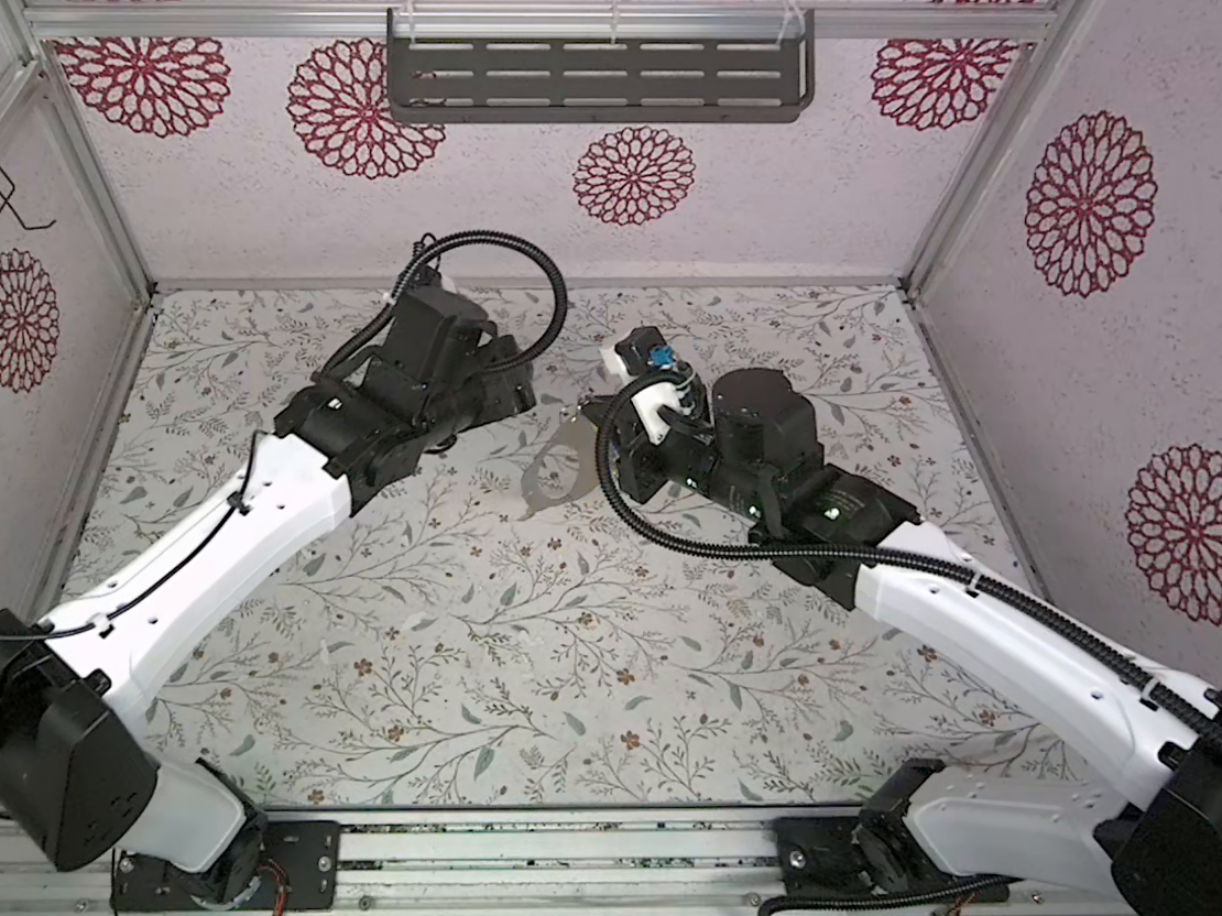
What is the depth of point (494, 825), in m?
0.790
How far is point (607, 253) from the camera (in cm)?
125.9
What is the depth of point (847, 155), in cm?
112.3
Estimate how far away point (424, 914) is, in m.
0.742
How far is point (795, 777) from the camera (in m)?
0.810
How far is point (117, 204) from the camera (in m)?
1.156
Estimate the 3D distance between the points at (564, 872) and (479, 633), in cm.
23.8
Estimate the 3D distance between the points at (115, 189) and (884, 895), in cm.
120.5
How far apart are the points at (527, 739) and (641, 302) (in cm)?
64.1
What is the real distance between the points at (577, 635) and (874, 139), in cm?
75.9
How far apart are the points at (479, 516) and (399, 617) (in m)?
0.153
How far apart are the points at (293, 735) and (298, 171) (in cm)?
71.0
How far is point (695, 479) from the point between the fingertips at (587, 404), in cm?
14.5
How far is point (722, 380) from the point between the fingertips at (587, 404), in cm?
18.6
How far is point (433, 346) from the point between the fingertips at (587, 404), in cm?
24.0
